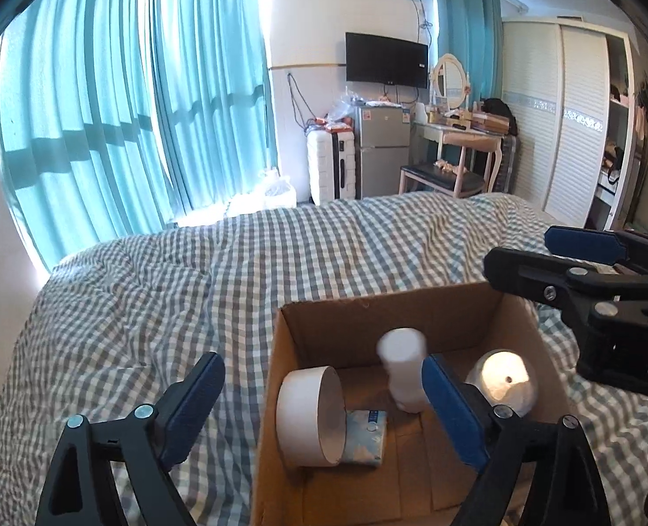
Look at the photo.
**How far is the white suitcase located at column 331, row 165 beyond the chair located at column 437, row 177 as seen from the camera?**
30.2cm

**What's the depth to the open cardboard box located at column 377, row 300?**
22.2cm

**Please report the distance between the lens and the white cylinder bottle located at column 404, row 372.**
19.8cm

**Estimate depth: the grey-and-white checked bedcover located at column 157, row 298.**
37.6cm

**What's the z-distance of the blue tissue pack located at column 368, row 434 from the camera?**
20.0cm

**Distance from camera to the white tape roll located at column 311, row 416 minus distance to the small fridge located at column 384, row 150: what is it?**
-164.8cm

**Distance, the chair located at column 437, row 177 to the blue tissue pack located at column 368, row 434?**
157.9cm

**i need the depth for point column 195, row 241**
49.2cm

